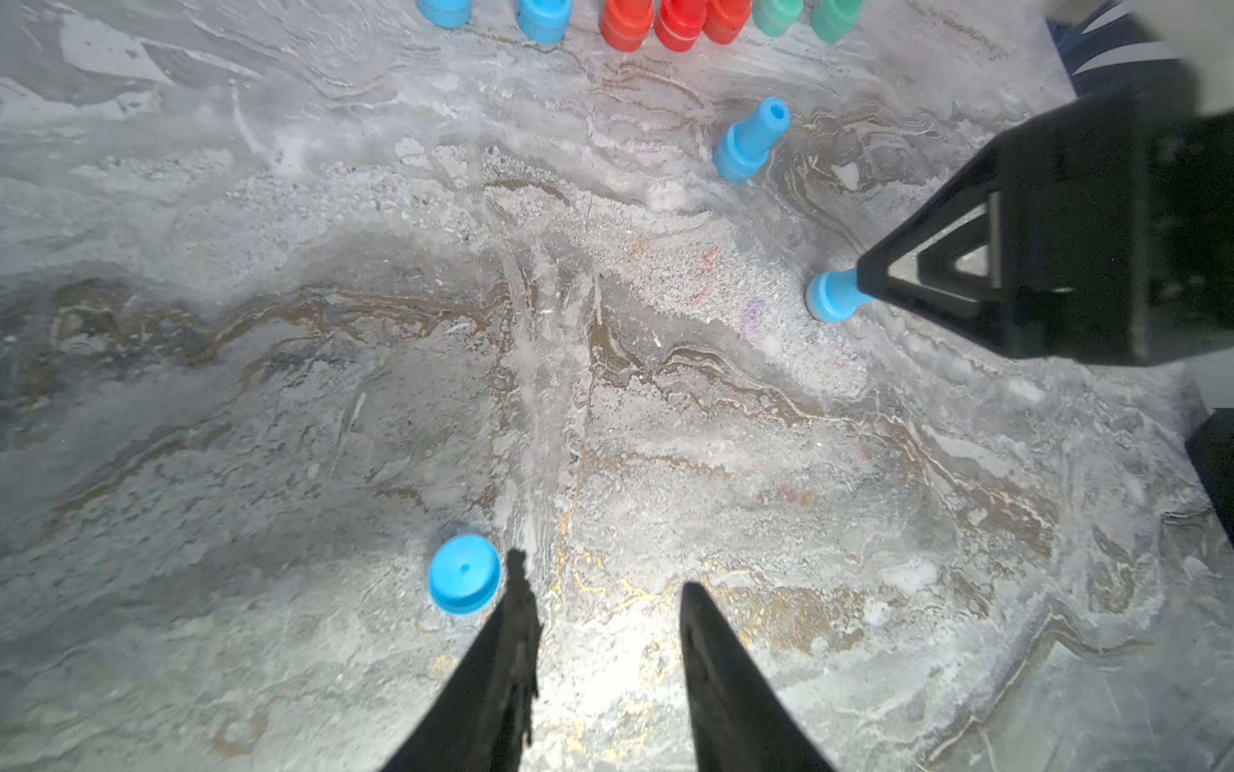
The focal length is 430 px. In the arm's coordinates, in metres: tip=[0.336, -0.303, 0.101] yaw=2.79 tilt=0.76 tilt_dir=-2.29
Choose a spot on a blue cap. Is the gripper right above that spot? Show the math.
Blue cap: at (464, 572)
Going straight down, the gripper lands at: (539, 546)
Gap right in the image ≈ -0.029 m
Gap up in the image ≈ -0.006 m
Image right, in the arm's axes = (cos(yaw), sin(yaw)) = (cos(2.79), sin(2.79)) = (-0.939, 0.344)
Image up, in the arm's axes = (-sin(yaw), cos(yaw)) = (-0.344, -0.939)
Move = gap right × image right + gap up × image up = -0.029 × (-0.939, 0.344) + (-0.006) × (-0.344, -0.939) = (0.029, -0.004) m
Target = tip + move = (0.336, -0.303) + (0.029, -0.004) = (0.365, -0.307) m
Distance to move = √(0.029² + (-0.004)²) = 0.029 m
Lined up (within 0.02 m)? 0.029 ≥ 0.02, so no
